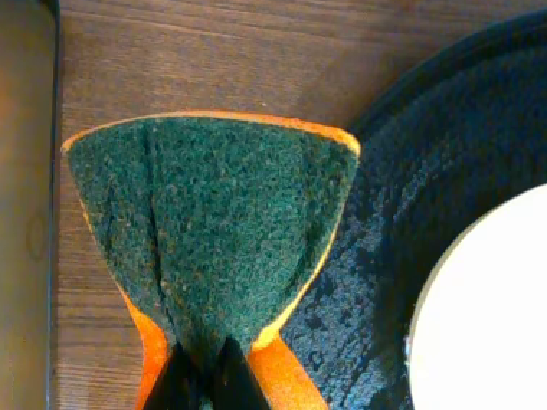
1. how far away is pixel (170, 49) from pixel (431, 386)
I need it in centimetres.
about 22.7 cm
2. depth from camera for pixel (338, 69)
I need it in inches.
about 9.8 in
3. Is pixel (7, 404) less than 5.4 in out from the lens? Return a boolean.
false
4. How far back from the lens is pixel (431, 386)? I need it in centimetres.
about 26.8 cm
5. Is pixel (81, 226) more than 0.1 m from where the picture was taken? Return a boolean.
true
